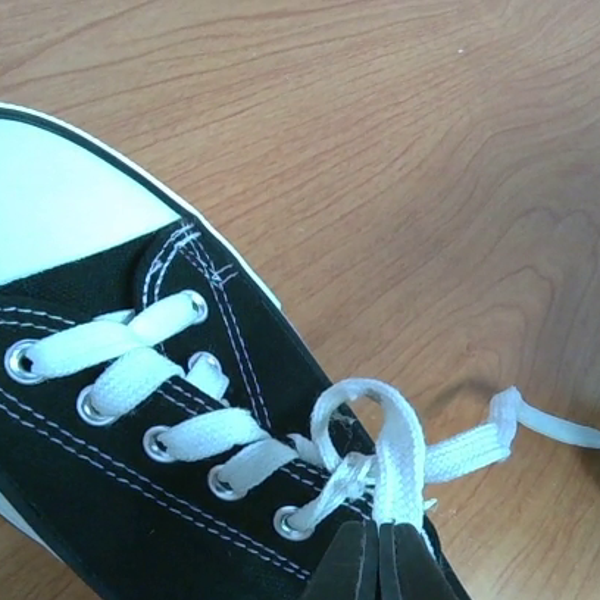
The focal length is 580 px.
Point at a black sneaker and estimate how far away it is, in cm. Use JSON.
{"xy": [113, 383], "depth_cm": 12.3}
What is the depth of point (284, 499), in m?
0.125
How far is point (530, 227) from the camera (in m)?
0.281
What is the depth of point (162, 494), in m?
0.130
